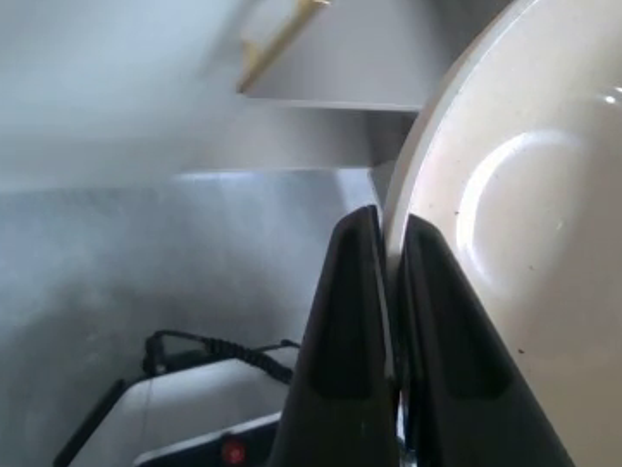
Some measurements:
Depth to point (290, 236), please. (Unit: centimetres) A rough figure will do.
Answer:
109 cm
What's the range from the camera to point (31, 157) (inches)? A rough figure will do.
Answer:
25 in
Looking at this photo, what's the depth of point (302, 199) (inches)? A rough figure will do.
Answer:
44 in
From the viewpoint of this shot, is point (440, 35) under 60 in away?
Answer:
Yes
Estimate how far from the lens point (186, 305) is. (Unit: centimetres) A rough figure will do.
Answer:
97 cm
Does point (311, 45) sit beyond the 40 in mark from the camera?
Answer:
No
